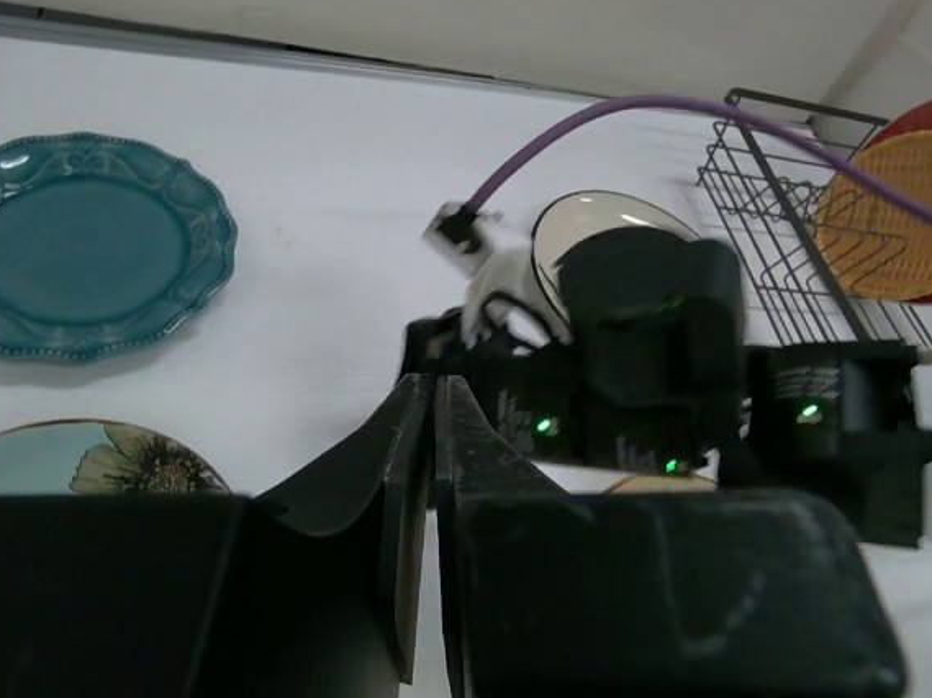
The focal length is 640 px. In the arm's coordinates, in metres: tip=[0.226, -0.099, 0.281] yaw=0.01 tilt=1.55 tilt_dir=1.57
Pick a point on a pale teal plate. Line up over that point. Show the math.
Pale teal plate: at (61, 457)
Going straight down, the gripper lands at: (312, 631)
Error right in the image ≈ -0.154 m
Error up in the image ≈ 0.081 m
Image right, in the arm's axes = (cos(yaw), sin(yaw)) = (cos(0.01), sin(0.01)) = (1.000, 0.010)
Image up, in the arm's axes = (-sin(yaw), cos(yaw)) = (-0.010, 1.000)
Move = error right × image right + error up × image up = -0.154 × (1.000, 0.010) + 0.081 × (-0.010, 1.000) = (-0.155, 0.079) m
Target = tip + move = (0.226, -0.099) + (-0.155, 0.079) = (0.071, -0.020) m
Length of the move = √((-0.155)² + 0.079²) = 0.174 m
Lined up before the move (within 0.02 m)? 0.174 ≥ 0.02, so no
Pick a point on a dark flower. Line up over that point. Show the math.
Dark flower: at (144, 461)
Going straight down, the gripper lands at: (312, 631)
Error right in the image ≈ -0.110 m
Error up in the image ≈ 0.083 m
Image right, in the arm's axes = (cos(yaw), sin(yaw)) = (cos(0.01), sin(0.01)) = (1.000, 0.010)
Image up, in the arm's axes = (-sin(yaw), cos(yaw)) = (-0.010, 1.000)
Move = error right × image right + error up × image up = -0.110 × (1.000, 0.010) + 0.083 × (-0.010, 1.000) = (-0.111, 0.082) m
Target = tip + move = (0.226, -0.099) + (-0.111, 0.082) = (0.115, -0.017) m
Length of the move = √((-0.111)² + 0.082²) = 0.138 m
Lined up before the move (within 0.02 m)? 0.138 ≥ 0.02, so no
